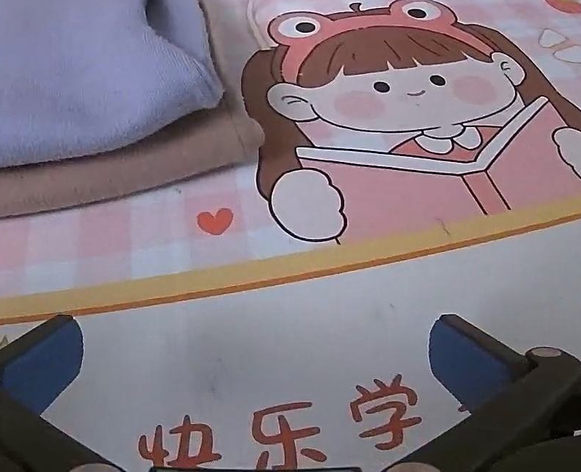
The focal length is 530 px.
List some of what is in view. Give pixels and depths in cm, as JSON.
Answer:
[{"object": "mat", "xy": [489, 288], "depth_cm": 21.8}]

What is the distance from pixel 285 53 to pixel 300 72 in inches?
0.97

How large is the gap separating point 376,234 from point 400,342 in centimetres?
5.4

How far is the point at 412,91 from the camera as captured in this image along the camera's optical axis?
0.994 ft

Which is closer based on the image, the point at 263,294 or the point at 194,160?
the point at 263,294

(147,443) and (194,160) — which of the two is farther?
(194,160)

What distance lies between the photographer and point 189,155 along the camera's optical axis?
0.242m

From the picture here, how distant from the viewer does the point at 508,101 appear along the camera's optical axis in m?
0.298

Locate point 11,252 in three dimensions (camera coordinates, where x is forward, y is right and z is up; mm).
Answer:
(232, -131, -10)

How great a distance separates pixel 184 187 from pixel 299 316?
0.293 ft

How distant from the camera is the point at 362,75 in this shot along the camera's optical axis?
31.4 cm

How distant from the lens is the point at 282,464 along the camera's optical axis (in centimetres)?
17.5

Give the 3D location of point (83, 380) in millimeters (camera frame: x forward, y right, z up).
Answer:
(193, -78, -57)

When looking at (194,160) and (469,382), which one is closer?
(469,382)

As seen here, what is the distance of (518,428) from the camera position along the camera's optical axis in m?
0.069

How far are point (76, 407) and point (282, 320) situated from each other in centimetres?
8.7

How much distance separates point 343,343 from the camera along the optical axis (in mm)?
205

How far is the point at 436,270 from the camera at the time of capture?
225 mm
